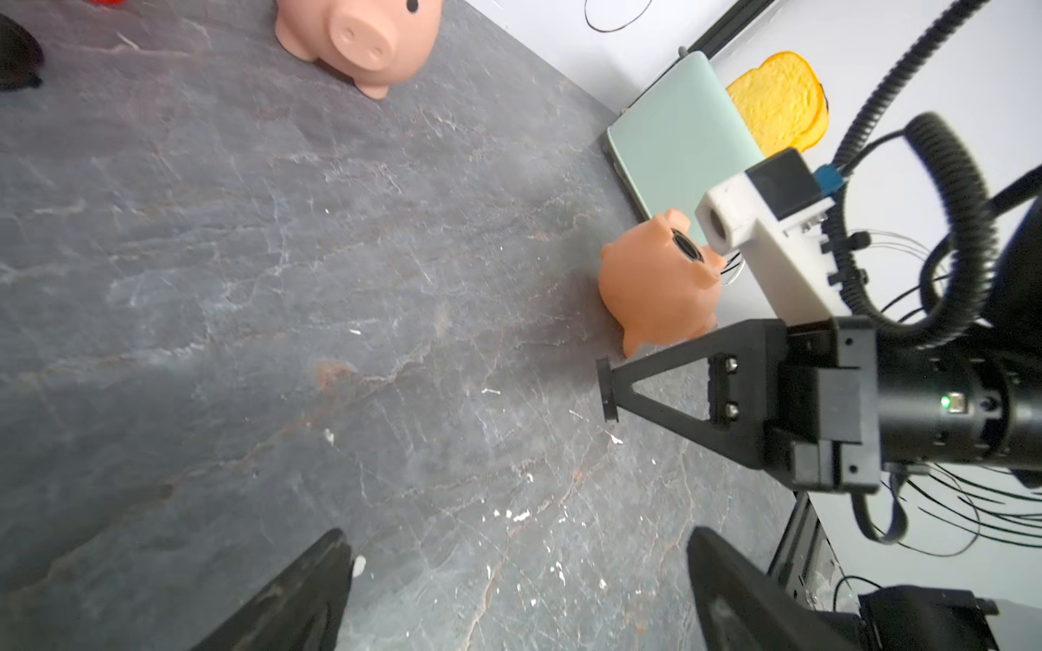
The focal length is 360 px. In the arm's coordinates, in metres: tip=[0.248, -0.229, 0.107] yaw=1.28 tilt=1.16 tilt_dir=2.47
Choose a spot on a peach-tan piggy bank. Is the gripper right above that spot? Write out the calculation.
Peach-tan piggy bank: pixel (654, 288)
Where the gripper would land: (366, 548)
Gap right in the picture ~ 0.192 m
Gap up in the picture ~ 0.192 m
Picture right, in the arm's axes = (cos(yaw), sin(yaw)) = (cos(1.28), sin(1.28)) = (0.287, 0.958)
Picture up, in the arm's axes = (-sin(yaw), cos(yaw)) = (-0.958, 0.287)
Move = gap right * picture right + gap up * picture up = 0.192 * (0.287, 0.958) + 0.192 * (-0.958, 0.287) = (-0.129, 0.239) m
Goal = tip + move = (0.248, -0.229) + (-0.129, 0.239) = (0.119, 0.010) m
Distance to move = sqrt((-0.129)**2 + 0.239**2) = 0.272 m
Lined up (within 0.02 m)? 0.272 >= 0.02, so no
